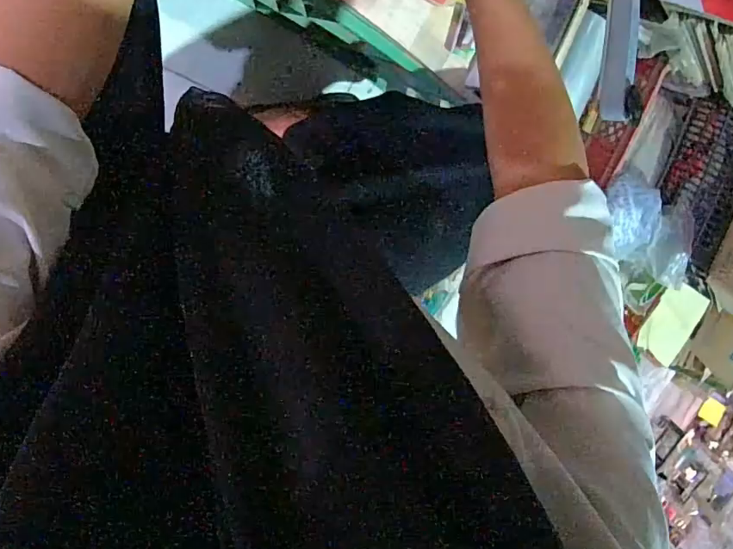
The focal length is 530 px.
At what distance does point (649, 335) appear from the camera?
4.669 ft

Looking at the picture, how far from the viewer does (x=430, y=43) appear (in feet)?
2.000

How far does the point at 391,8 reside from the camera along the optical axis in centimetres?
55.9

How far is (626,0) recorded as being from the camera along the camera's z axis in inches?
21.41

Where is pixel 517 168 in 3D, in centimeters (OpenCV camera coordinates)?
(11.0, -7.1, 36.0)

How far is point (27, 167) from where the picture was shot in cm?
20.2

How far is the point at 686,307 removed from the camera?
4.838 feet

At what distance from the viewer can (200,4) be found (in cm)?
71.5

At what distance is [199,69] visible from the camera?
0.757m

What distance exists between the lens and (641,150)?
1026mm
